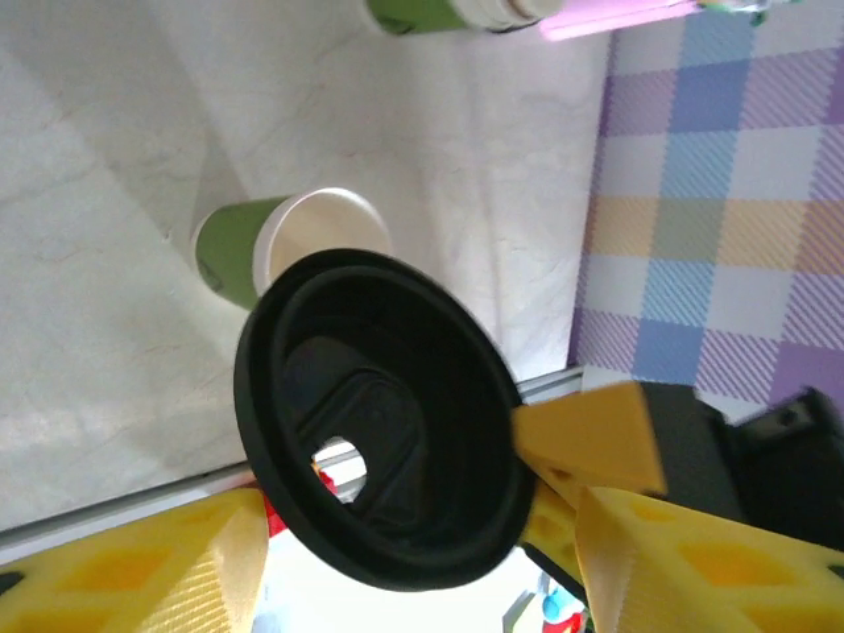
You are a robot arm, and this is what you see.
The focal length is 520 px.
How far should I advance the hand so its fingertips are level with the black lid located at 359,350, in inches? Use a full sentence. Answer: The approach depth from the fingertips to the black lid located at 359,350 is about 2.3 inches.
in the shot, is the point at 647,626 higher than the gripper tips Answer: No.
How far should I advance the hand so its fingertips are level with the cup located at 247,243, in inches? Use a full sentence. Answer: The approach depth from the fingertips to the cup located at 247,243 is about 7.4 inches.
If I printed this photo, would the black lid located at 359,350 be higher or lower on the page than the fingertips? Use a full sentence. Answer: In the photo, the black lid located at 359,350 appears higher than the fingertips.
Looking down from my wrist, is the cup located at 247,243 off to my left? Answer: Yes
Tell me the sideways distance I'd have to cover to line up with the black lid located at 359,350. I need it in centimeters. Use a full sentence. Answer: The lateral shift required before the jaws line up with the black lid located at 359,350 is 1.6 centimeters left.
